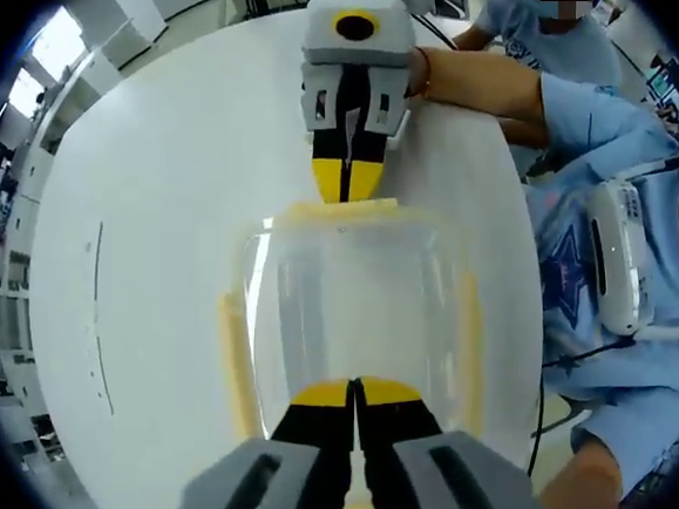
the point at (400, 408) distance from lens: 2.9 inches
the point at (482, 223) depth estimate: 8.1 inches
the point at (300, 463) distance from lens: 1.8 inches
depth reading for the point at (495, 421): 6.5 inches
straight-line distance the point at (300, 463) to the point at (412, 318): 6.6 inches
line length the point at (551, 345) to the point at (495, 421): 4.9 inches
